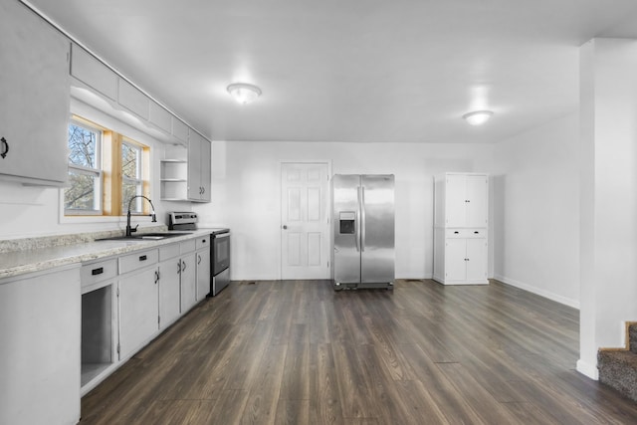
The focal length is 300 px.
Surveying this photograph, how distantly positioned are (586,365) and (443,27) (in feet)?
8.74

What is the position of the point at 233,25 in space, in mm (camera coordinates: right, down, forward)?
(-588, -1293, 2049)

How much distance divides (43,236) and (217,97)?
6.68 feet

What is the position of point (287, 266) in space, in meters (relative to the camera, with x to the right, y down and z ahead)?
(-0.56, 0.95, 5.26)

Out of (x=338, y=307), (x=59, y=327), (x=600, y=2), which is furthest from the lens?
(x=338, y=307)

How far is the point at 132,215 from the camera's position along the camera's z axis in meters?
3.57

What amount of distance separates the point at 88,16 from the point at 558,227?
5.48m

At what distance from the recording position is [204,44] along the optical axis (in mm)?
2268

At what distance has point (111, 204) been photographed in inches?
127

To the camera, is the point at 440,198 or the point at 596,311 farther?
the point at 440,198

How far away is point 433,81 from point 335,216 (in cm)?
237

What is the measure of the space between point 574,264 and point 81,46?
5.68m

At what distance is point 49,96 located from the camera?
194cm

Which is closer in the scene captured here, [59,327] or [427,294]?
[59,327]

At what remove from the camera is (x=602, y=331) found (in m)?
2.15

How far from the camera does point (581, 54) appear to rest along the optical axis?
2.30 metres

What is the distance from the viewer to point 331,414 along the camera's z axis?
1.74m

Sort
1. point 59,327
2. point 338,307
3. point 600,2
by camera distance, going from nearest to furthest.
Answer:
point 59,327 < point 600,2 < point 338,307

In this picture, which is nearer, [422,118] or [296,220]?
[422,118]

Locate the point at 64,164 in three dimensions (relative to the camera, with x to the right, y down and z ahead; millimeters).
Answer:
(-1784, -335, 2080)

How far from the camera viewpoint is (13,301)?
133 cm

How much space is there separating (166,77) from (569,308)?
5340 millimetres

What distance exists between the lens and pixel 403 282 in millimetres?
5145
